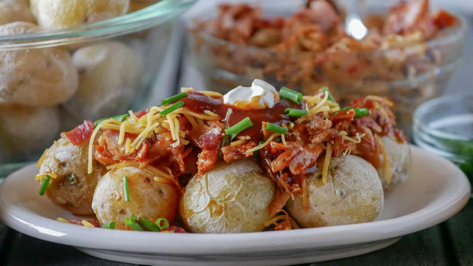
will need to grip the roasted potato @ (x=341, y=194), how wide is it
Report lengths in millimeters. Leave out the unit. 44
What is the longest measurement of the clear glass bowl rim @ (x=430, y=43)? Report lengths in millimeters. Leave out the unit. 208
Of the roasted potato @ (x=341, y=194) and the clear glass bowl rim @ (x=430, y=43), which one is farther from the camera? clear glass bowl rim
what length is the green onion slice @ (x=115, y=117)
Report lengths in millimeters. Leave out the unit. 17
